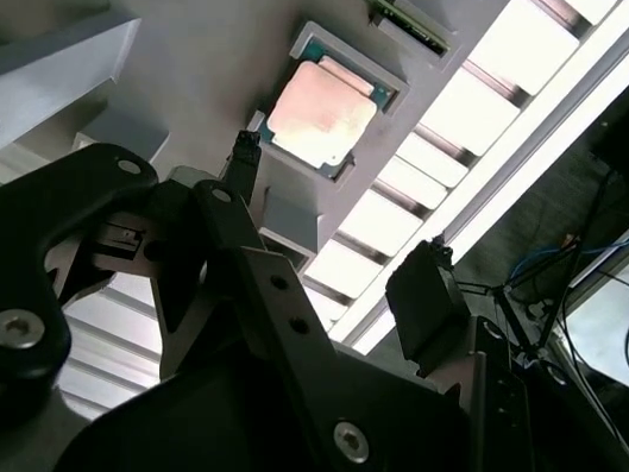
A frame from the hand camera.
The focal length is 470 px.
(1) How far does the camera sit from the spot at pixel (534,314)? (in feet) Round it.
Solution: The z-distance from the camera to the spot at pixel (534,314) is 5ft.
(2) which of the spot at pixel (516,95) and the spot at pixel (587,360) does the camera see from farther away
Solution: Depth comparison of the spot at pixel (516,95) and the spot at pixel (587,360): the farther is the spot at pixel (587,360).
(3) What is the distance between the camera and the spot at pixel (533,302)? (in feet) Round it.
Solution: From the viewpoint of this photo, the spot at pixel (533,302) is 4ft away.
(4) Tell me how far into the scene the spot at pixel (557,189) sits, measured from the camera. (in feet) Round it.
Solution: The distance between the lens and the spot at pixel (557,189) is 4ft.
(5) Please determine how far apart the spot at pixel (516,95) and the spot at pixel (587,360) are. (in feet) Round it.
Solution: From the spot at pixel (516,95) to the spot at pixel (587,360) it is 5ft.
